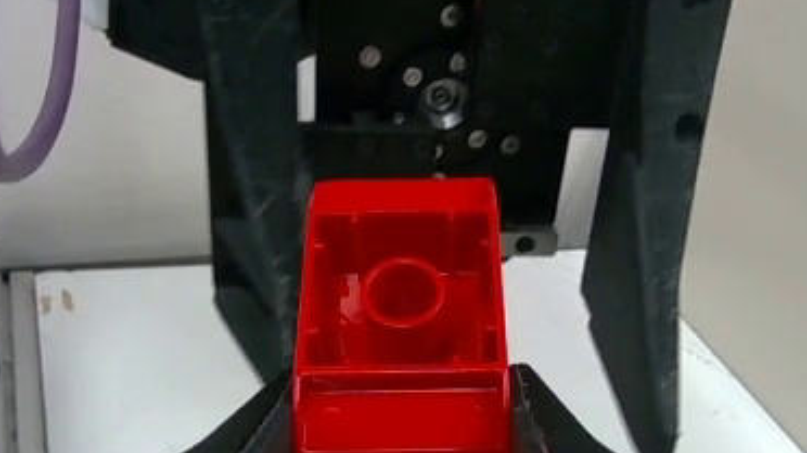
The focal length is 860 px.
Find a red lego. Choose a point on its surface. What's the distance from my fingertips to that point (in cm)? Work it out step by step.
Where the fingertips would meet: at (410, 386), depth: about 14.9 cm
Red lego: at (400, 389), depth: about 12.8 cm
Ahead = object depth - fingertip depth = 12.8 - 14.9 = -2.1 cm
Right of the fingertips: about -0.1 cm
Down from the fingertips: about -0.2 cm
Total distance = sqrt(ahead^2 + right^2 + down^2) = sqrt((-2.1)^2 + (-0.1)^2 + (-0.2)^2) = 2.1 cm
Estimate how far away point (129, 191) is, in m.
0.901
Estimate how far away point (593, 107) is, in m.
0.234
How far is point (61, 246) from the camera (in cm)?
90.9
